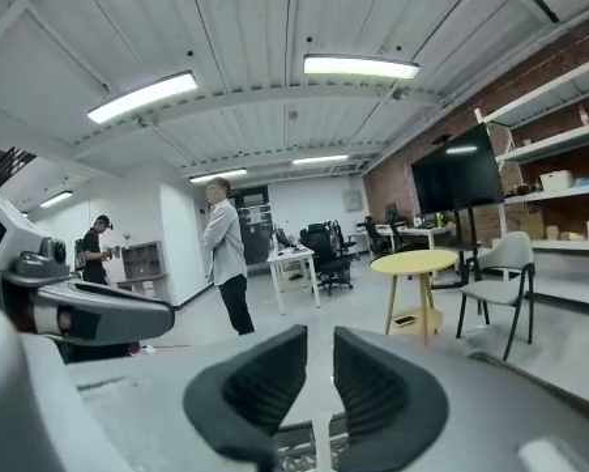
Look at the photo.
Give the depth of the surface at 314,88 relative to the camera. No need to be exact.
Approximately 86 inches.
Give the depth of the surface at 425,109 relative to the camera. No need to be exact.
Approximately 104 inches.
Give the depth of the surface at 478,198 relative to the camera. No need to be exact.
Approximately 52 inches.
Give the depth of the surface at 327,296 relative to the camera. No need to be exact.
Approximately 117 inches.
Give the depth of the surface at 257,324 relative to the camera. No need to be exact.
Approximately 94 inches.
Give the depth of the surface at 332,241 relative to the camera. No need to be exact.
Approximately 155 inches.
